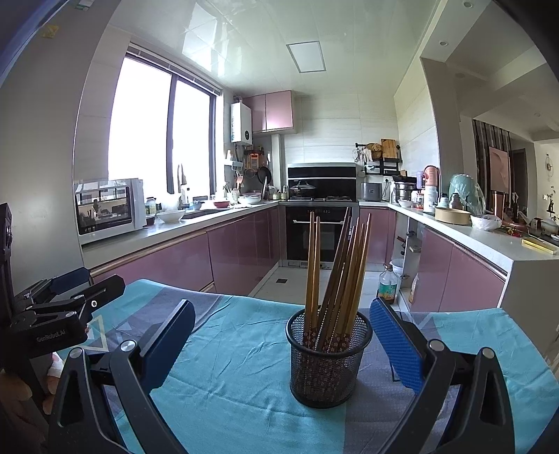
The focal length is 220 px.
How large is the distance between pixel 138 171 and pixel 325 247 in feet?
6.585

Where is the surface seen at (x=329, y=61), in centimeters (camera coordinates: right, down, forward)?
(48.3, -179.9, 152.9)

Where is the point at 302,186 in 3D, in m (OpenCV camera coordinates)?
(0.250, -0.651, 2.459)

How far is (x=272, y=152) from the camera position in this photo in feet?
9.034

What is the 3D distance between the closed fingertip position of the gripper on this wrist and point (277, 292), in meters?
1.906

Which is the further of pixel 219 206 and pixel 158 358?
pixel 219 206

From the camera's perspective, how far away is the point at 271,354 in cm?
28.7

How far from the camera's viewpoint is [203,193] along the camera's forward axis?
224.4 centimetres

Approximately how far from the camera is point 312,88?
7.182 feet

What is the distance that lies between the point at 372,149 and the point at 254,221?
1762 mm

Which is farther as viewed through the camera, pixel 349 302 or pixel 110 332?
pixel 110 332

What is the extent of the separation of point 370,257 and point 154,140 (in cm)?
243.6

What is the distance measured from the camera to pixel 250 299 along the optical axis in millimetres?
430

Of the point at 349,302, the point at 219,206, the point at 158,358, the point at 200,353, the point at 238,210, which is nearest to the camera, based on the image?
the point at 158,358

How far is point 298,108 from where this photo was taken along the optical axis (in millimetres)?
2536

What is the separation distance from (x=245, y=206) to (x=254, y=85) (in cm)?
164.4

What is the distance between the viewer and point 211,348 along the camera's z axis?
0.970ft

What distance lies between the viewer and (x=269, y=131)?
98.86 inches

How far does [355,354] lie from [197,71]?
2.465 metres

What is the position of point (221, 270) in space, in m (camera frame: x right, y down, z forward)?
(-0.379, 0.182, 1.323)

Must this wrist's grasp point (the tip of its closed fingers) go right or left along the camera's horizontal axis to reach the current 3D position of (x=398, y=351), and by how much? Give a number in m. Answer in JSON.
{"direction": "right", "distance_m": 0.049}

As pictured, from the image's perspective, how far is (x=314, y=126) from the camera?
2550 millimetres

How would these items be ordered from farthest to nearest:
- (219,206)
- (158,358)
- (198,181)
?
(198,181)
(219,206)
(158,358)

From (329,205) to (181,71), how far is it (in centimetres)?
209.6

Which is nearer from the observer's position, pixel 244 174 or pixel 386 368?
pixel 386 368

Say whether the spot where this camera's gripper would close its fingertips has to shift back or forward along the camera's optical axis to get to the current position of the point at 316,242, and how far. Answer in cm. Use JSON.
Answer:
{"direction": "forward", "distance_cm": 10.4}

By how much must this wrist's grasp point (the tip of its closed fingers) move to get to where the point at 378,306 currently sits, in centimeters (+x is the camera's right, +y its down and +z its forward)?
(5.0, -0.3, -2.8)
